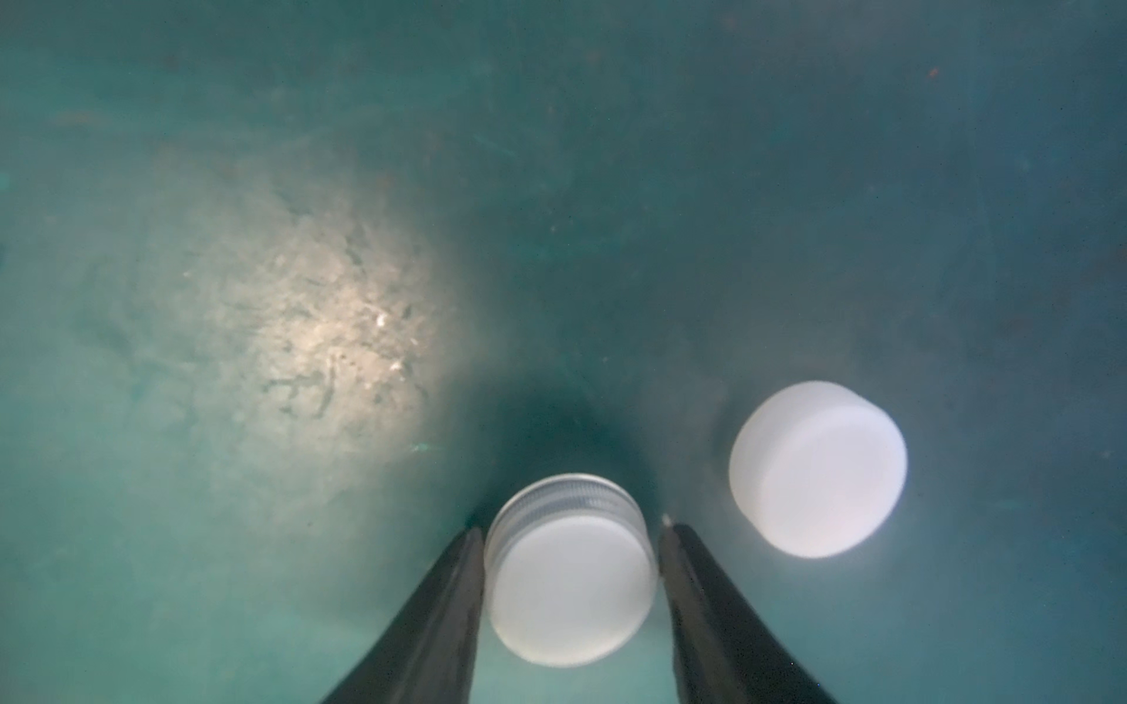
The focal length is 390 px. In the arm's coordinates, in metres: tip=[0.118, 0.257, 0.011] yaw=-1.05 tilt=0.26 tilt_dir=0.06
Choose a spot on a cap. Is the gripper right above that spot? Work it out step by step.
Cap: pixel (571, 598)
Going straight down, the gripper lands at: (566, 555)
Offset right in the picture ≈ -0.001 m
Offset up in the picture ≈ 0.000 m
Picture right, in the arm's axes = (cos(yaw), sin(yaw)) = (cos(-1.05), sin(-1.05)) = (0.498, -0.867)
Picture up, in the arm's axes = (-sin(yaw), cos(yaw)) = (0.867, 0.498)
Move = offset right · picture right + offset up · picture up = -0.001 · (0.498, -0.867) + 0.000 · (0.867, 0.498) = (0.000, 0.001) m
New position = tip + move = (0.118, 0.257) + (0.000, 0.001) = (0.118, 0.258) m
Distance to move = √(0.000² + 0.001²) = 0.001 m
Lined up (within 0.02 m)? 0.001 < 0.02, so yes
